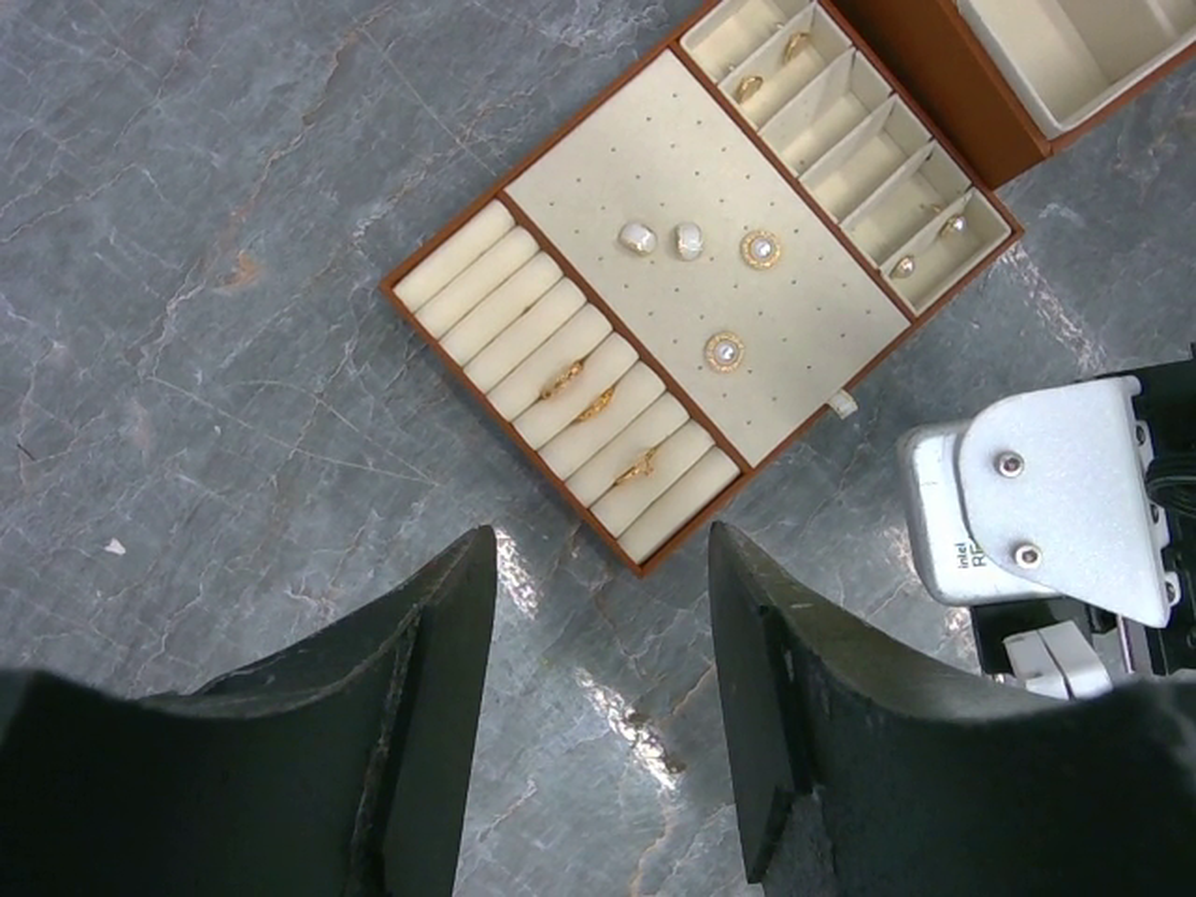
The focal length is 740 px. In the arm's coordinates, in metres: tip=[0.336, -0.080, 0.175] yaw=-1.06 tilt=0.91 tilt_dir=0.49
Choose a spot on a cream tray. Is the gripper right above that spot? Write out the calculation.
Cream tray: at (654, 374)
Where the gripper would land: (599, 508)
Gap right in the picture ~ 0.022 m
Gap up in the picture ~ 0.053 m
Picture right, in the arm's axes = (cos(yaw), sin(yaw)) = (cos(-1.06), sin(-1.06)) = (0.489, -0.872)
Picture up, in the arm's axes = (-sin(yaw), cos(yaw)) = (0.872, 0.489)
Move = gap right * picture right + gap up * picture up = 0.022 * (0.489, -0.872) + 0.053 * (0.872, 0.489) = (0.057, 0.007) m
Goal = tip + move = (0.336, -0.080) + (0.057, 0.007) = (0.393, -0.073) m
Length of the move = sqrt(0.057**2 + 0.007**2) = 0.057 m
Lined up (within 0.02 m)? 0.057 >= 0.02, so no
